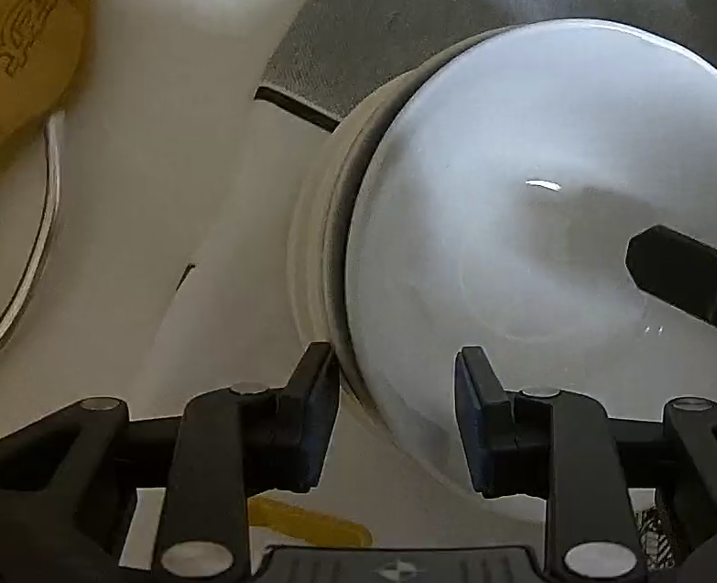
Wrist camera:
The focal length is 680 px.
Between pixel (463, 72) and pixel (103, 368), the one more in the foreground is pixel (463, 72).
In this image, the depth of pixel (662, 446) is roughly nine centimetres.
Checking pixel (195, 390) against pixel (624, 334), the farther from the camera turns out to be pixel (195, 390).
The Euclidean distance from pixel (195, 390) to pixel (624, 334) measures twelve centimetres.
The range from the camera to pixel (29, 258) is nineteen centimetres.
A straight line from pixel (103, 368) to pixel (29, 258) would be four centimetres long.
From where the picture was taken, pixel (81, 82) is about nineteen centimetres away.
